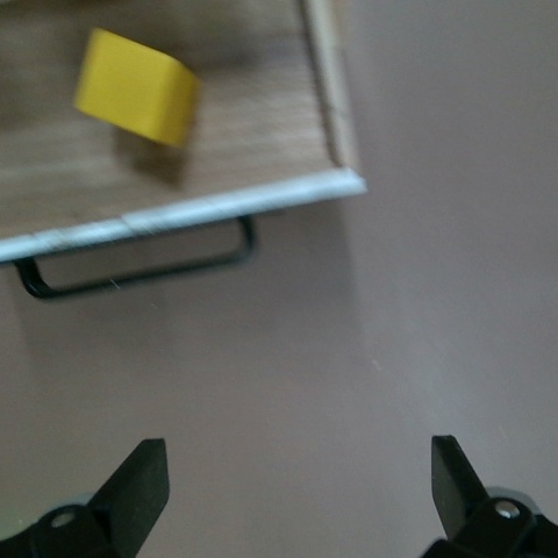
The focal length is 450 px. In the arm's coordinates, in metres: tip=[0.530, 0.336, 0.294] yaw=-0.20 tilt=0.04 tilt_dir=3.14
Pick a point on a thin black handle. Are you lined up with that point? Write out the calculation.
Thin black handle: at (30, 276)
Going straight down, the gripper lands at: (328, 303)
Gap right in the picture ~ -0.295 m
Gap up in the picture ~ 0.034 m
Picture right, in the arm's axes = (cos(yaw), sin(yaw)) = (cos(-0.20), sin(-0.20)) = (0.980, -0.199)
Picture up, in the arm's axes = (-sin(yaw), cos(yaw)) = (0.199, 0.980)
Move = gap right * picture right + gap up * picture up = -0.295 * (0.980, -0.199) + 0.034 * (0.199, 0.980) = (-0.282, 0.092) m
Goal = tip + move = (0.530, 0.336) + (-0.282, 0.092) = (0.248, 0.428) m
Length of the move = sqrt((-0.282)**2 + 0.092**2) = 0.297 m
Lined up (within 0.02 m)? 0.297 >= 0.02, so no
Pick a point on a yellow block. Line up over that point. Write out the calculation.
Yellow block: at (134, 86)
Going straight down, the gripper lands at: (328, 303)
Gap right in the picture ~ -0.109 m
Gap up in the picture ~ 0.164 m
Picture right, in the arm's axes = (cos(yaw), sin(yaw)) = (cos(-0.20), sin(-0.20)) = (0.980, -0.199)
Picture up, in the arm's axes = (-sin(yaw), cos(yaw)) = (0.199, 0.980)
Move = gap right * picture right + gap up * picture up = -0.109 * (0.980, -0.199) + 0.164 * (0.199, 0.980) = (-0.074, 0.182) m
Goal = tip + move = (0.530, 0.336) + (-0.074, 0.182) = (0.456, 0.518) m
Length of the move = sqrt((-0.074)**2 + 0.182**2) = 0.196 m
Lined up to begin with (within 0.02 m)? 0.196 >= 0.02, so no
